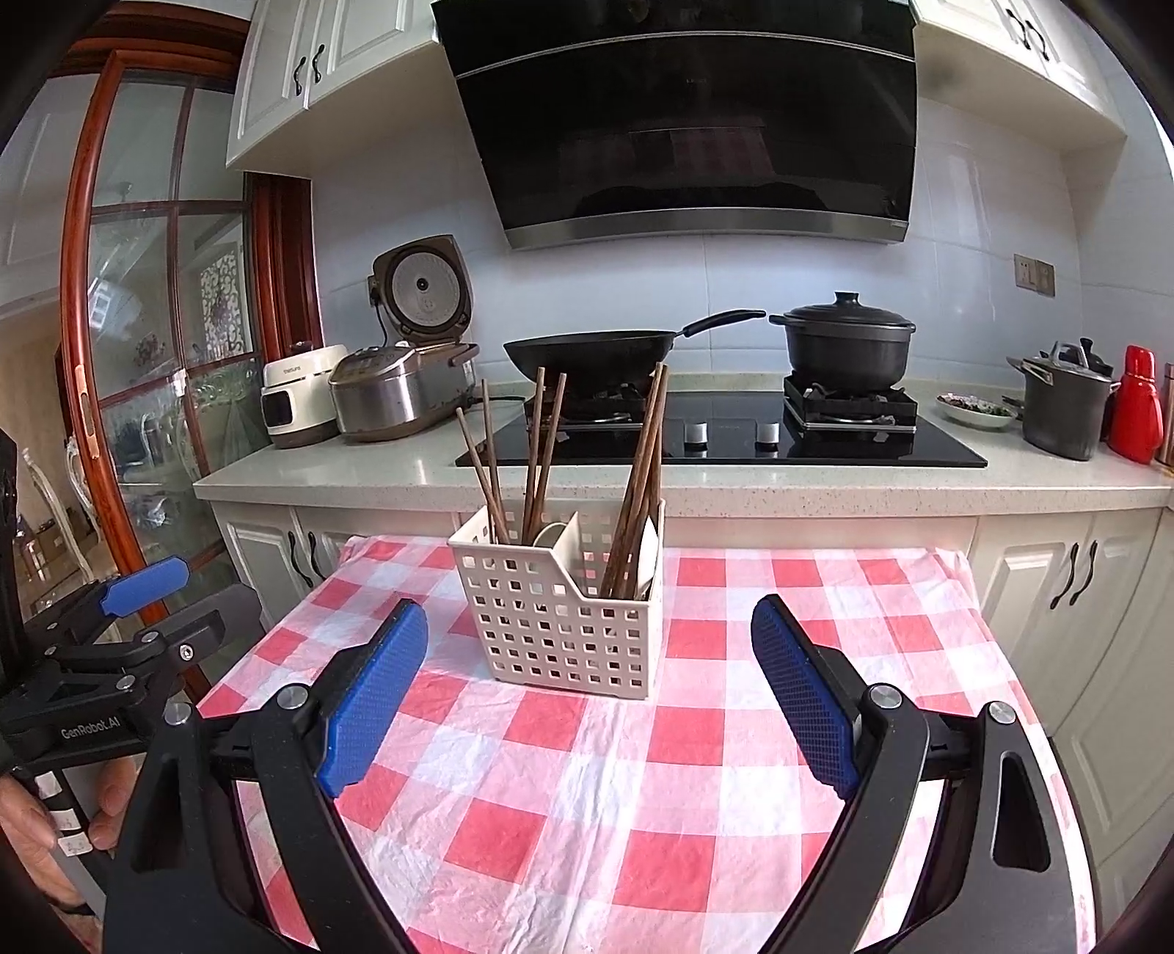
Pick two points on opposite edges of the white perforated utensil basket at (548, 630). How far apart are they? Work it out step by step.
Physical size: about 15.7 cm
Edges: (555, 500), (555, 687)
Size in the image = 687 - 500 = 187 px
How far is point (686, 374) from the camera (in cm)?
103.8
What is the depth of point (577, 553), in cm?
36.9
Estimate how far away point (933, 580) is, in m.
0.409
